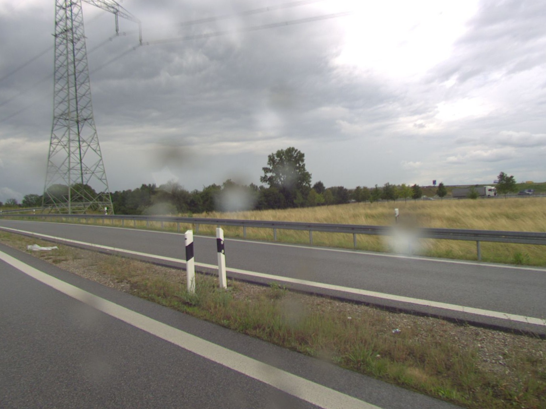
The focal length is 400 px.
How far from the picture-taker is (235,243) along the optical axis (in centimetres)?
1518

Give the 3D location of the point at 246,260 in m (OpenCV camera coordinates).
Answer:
(-0.69, 1.43, 10.39)

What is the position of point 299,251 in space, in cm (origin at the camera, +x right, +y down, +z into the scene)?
(83, 144, 1254)

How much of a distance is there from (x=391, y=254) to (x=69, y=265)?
30.0 feet

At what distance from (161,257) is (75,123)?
260ft

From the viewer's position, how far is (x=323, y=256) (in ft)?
37.1

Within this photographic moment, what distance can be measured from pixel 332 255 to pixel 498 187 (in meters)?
80.9

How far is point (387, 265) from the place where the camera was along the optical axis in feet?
31.0

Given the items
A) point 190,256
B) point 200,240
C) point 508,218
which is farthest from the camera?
point 508,218

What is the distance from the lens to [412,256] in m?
11.5

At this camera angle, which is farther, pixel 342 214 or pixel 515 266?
pixel 342 214

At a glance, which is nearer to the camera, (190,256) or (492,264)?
(492,264)

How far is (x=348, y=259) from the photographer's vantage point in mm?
10550

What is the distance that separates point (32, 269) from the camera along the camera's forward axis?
918cm

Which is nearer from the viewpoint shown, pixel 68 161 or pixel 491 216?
pixel 491 216

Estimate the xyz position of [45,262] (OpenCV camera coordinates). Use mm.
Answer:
(-5988, 1496, 10356)

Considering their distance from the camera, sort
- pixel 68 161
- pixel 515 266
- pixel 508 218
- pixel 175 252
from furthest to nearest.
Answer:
1. pixel 68 161
2. pixel 508 218
3. pixel 175 252
4. pixel 515 266

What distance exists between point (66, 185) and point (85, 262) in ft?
244

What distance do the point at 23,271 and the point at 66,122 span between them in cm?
7959

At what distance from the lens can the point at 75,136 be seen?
78465 mm

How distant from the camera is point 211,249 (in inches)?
524

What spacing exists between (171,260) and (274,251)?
3.63 metres

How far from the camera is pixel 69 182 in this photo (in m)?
76.0
